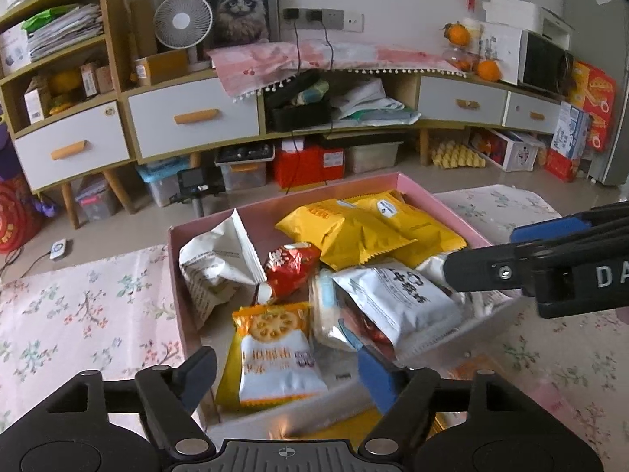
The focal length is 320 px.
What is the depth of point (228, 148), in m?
0.94
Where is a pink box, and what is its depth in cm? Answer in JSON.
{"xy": [176, 286], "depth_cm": 22.5}
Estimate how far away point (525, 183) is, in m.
1.10
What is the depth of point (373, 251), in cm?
22.1
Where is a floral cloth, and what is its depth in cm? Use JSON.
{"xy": [83, 317], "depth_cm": 25.9}
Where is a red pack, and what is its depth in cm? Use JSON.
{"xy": [291, 269], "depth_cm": 23.7}
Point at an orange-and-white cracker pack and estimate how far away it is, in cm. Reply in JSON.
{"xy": [278, 356], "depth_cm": 18.4}
